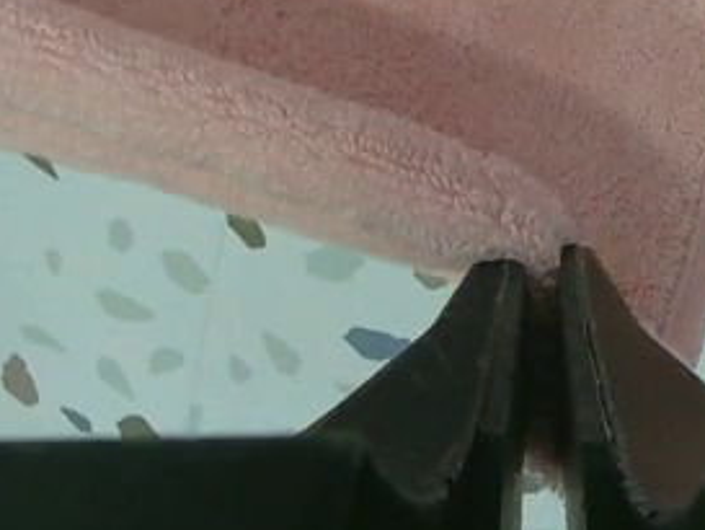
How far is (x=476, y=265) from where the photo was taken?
133mm

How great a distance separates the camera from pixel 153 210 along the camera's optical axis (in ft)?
0.939

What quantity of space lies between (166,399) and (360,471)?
297 mm

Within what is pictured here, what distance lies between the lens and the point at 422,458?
7.6 centimetres

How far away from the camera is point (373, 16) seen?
0.616ft

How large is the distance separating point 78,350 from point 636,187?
0.686 ft

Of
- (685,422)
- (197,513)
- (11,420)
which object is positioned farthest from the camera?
(11,420)

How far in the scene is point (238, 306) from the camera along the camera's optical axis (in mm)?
297

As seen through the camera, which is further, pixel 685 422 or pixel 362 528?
pixel 685 422

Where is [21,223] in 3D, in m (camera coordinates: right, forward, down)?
(-0.090, 0.306, -0.013)

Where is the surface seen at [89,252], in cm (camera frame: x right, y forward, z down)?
(-7.2, 30.4, -0.5)

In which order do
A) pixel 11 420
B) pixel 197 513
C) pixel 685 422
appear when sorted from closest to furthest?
pixel 197 513, pixel 685 422, pixel 11 420

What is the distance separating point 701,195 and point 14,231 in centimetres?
20.8

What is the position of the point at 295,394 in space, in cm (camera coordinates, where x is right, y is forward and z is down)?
(-1.5, 31.0, 3.7)

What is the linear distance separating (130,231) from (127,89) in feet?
0.481

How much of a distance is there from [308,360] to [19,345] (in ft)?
0.311

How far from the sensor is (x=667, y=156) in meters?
0.168

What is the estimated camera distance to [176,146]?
153mm

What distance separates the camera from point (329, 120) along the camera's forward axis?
148mm

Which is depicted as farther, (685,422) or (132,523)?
(685,422)

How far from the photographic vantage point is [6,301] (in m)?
0.327
